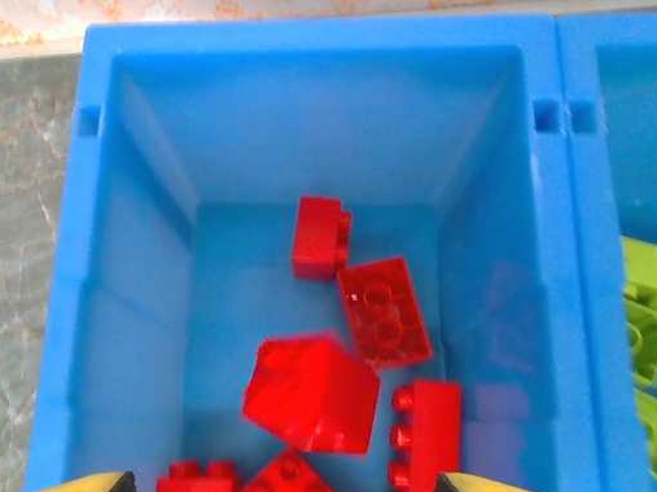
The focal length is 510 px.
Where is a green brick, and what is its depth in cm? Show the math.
Pixel: (651, 329)
Edge pixels: (649, 307), (656, 384)
Apparent size = sqrt((656 - 649)**2 + (384 - 307)**2) = 77 px
Physical size ~ 3.3 cm
Distance = focal length * physical size / apparent size = 510 * 3.3 / 77 = 21.9 cm
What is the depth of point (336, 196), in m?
0.26
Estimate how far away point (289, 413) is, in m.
0.18
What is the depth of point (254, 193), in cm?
25.5
